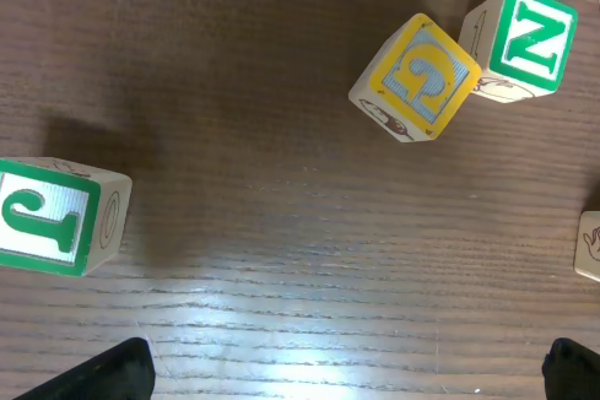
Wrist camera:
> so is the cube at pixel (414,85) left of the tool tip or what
no
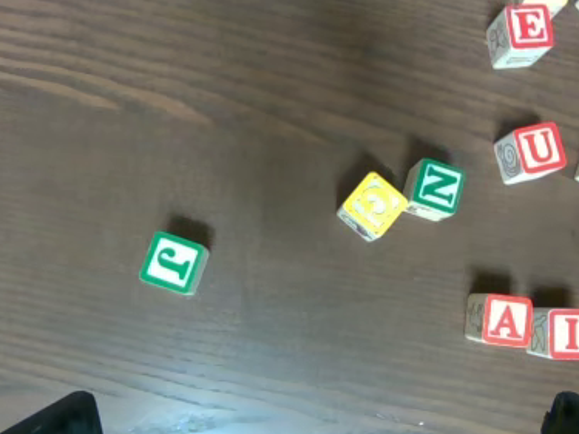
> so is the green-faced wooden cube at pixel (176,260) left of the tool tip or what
yes
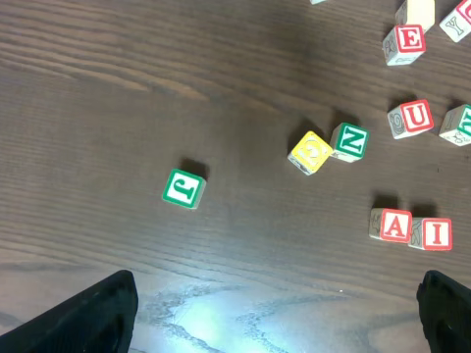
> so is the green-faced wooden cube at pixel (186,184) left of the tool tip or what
yes
